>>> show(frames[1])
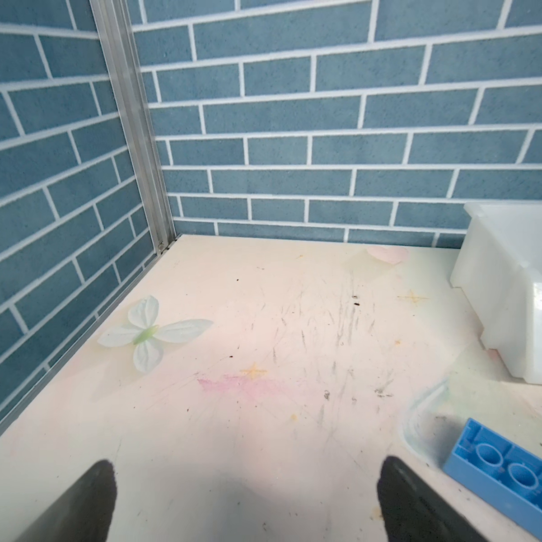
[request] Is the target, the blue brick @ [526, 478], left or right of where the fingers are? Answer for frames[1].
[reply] right
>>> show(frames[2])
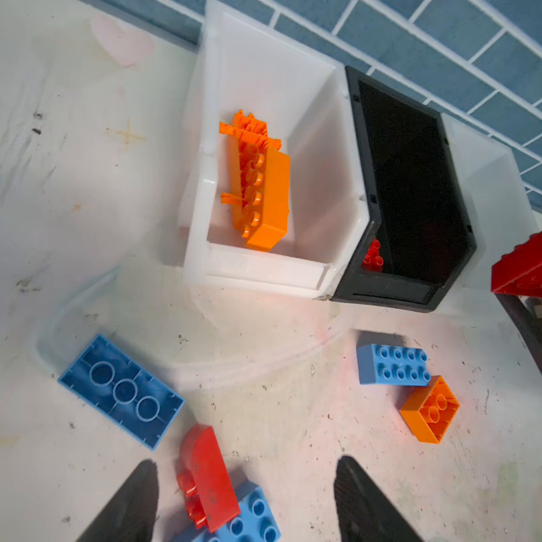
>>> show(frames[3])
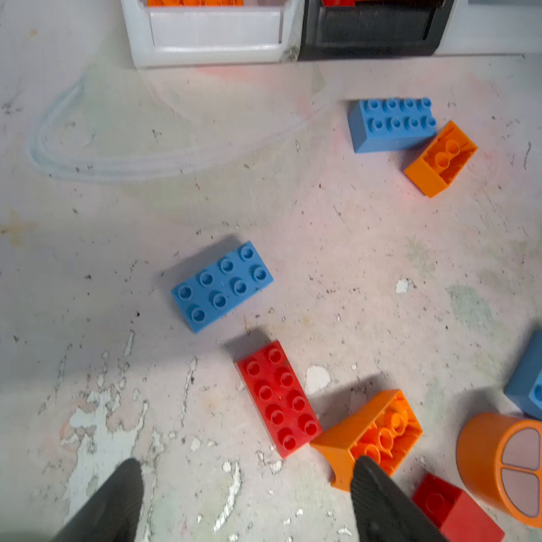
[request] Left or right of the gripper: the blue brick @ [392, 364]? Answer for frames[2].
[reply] right
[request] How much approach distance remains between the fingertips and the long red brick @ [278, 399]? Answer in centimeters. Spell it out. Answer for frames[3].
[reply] eight centimetres
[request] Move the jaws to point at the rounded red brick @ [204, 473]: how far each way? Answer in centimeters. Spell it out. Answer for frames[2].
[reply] two centimetres left, eight centimetres down
